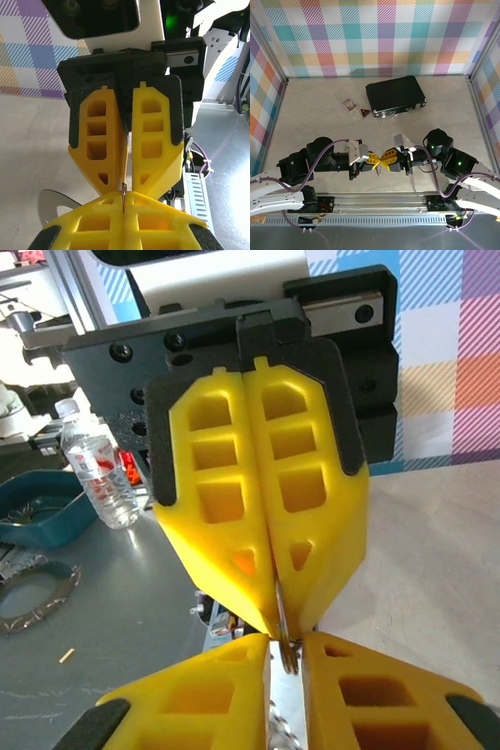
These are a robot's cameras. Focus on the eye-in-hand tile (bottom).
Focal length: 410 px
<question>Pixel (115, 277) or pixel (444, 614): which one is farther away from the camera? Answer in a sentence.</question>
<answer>Comparing pixel (444, 614) and pixel (115, 277), the more distant object is pixel (115, 277).</answer>
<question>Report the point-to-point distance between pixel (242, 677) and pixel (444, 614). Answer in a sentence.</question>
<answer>Measured in 3D, the distance from pixel (242, 677) to pixel (444, 614) is 44.6 centimeters.</answer>
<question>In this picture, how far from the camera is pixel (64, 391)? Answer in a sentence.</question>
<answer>The depth of pixel (64, 391) is 119.8 centimeters.</answer>
